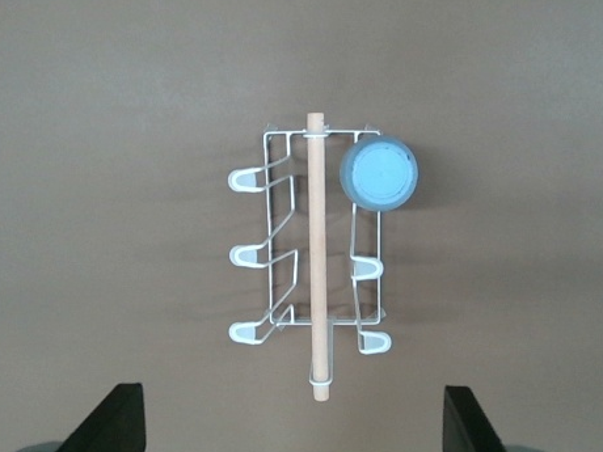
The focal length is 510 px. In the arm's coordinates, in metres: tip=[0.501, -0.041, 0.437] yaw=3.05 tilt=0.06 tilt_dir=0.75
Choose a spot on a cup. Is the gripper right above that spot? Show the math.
Cup: at (376, 172)
Going straight down, the gripper lands at: (325, 256)
Error right in the image ≈ 0.044 m
Error up in the image ≈ 0.070 m
Image right, in the arm's axes = (cos(yaw), sin(yaw)) = (cos(3.05), sin(3.05)) = (-0.996, 0.091)
Image up, in the arm's axes = (-sin(yaw), cos(yaw)) = (-0.091, -0.996)
Move = error right · image right + error up · image up = 0.044 · (-0.996, 0.091) + 0.070 · (-0.091, -0.996) = (-0.050, -0.066) m
New position = tip + move = (0.501, -0.041) + (-0.050, -0.066) = (0.451, -0.107) m
Distance to move = √((-0.050)² + (-0.066)²) = 0.083 m
Lined up (within 0.02 m)? 0.083 ≥ 0.02, so no
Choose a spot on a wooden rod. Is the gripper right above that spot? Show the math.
Wooden rod: at (315, 254)
Going straight down, the gripper lands at: (325, 256)
Error right in the image ≈ -0.008 m
Error up in the image ≈ 0.002 m
Image right, in the arm's axes = (cos(yaw), sin(yaw)) = (cos(3.05), sin(3.05)) = (-0.996, 0.091)
Image up, in the arm's axes = (-sin(yaw), cos(yaw)) = (-0.091, -0.996)
Move = error right · image right + error up · image up = -0.008 · (-0.996, 0.091) + 0.002 · (-0.091, -0.996) = (0.008, -0.003) m
New position = tip + move = (0.501, -0.041) + (0.008, -0.003) = (0.509, -0.044) m
Distance to move = √(0.008² + (-0.003)²) = 0.009 m
Lined up (within 0.02 m)? 0.009 < 0.02, so yes
